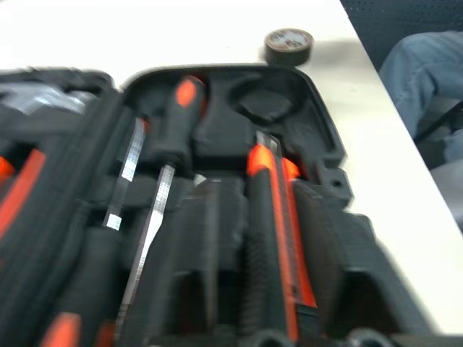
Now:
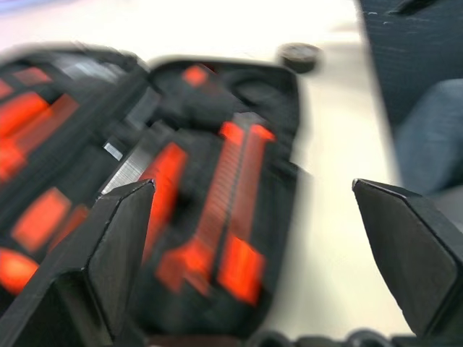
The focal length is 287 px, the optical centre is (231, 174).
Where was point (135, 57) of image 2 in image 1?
[107, 77]
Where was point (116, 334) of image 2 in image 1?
on the gripper
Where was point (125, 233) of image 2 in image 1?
on the gripper
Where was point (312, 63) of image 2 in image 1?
[306, 52]
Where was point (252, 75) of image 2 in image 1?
[253, 83]
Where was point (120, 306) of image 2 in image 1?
on the gripper
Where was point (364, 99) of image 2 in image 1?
[378, 91]
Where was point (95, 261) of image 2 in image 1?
on the gripper
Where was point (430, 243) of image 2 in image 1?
on the gripper
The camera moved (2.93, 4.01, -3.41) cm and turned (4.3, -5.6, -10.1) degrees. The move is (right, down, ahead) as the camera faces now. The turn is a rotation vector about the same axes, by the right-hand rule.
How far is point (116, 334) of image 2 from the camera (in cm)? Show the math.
Match in image 1: it moves with the camera, so can't triangulate
Depth ≈ 6.9 cm
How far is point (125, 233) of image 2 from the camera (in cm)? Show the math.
Match in image 1: it moves with the camera, so can't triangulate
Depth ≈ 7.5 cm
